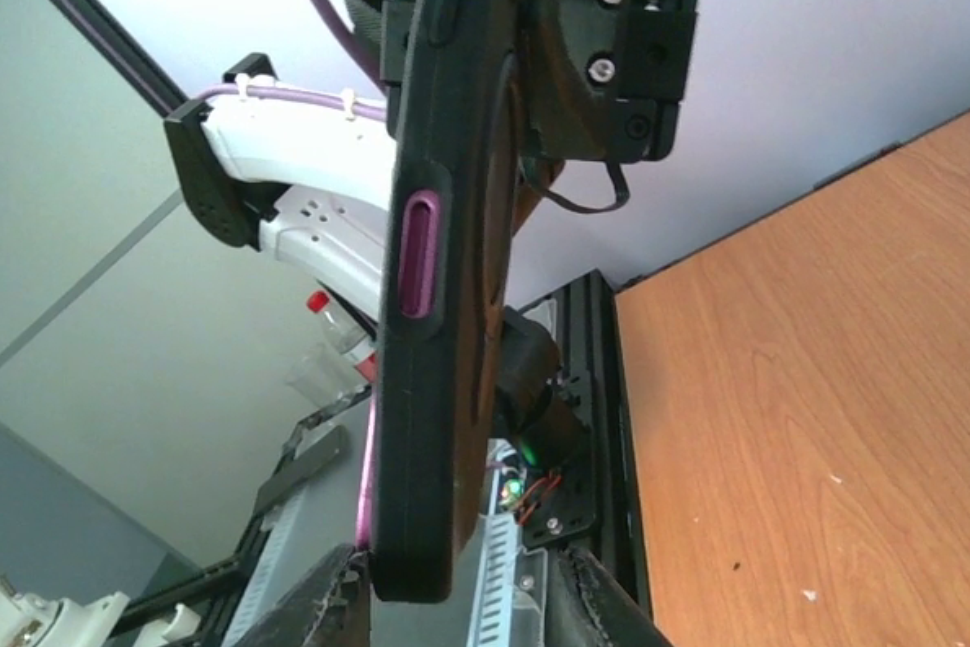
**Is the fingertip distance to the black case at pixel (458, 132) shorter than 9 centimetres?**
Yes.

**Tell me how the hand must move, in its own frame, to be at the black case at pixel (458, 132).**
0.1 centimetres to the left; 5.9 centimetres up; 2.9 centimetres forward.

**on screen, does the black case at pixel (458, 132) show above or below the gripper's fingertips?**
Above.

